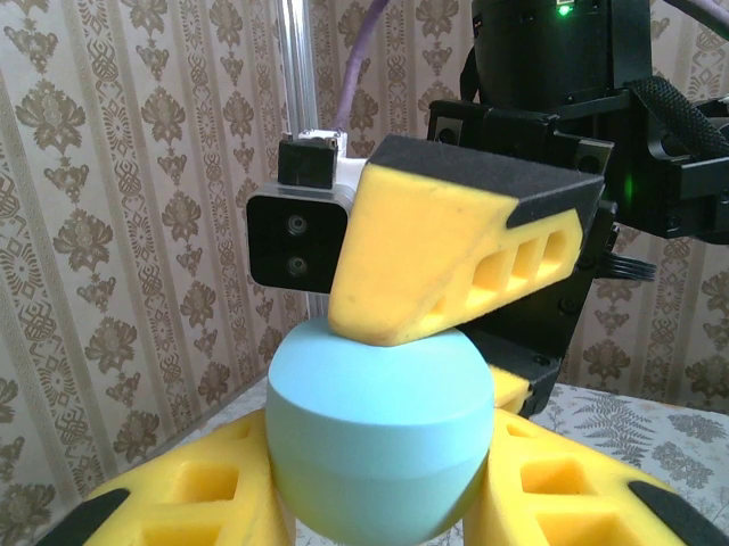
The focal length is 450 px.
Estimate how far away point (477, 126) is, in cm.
14.2
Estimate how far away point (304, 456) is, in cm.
6.4
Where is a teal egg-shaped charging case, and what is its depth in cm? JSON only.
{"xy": [378, 431], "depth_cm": 6.0}
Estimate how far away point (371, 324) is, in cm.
7.8
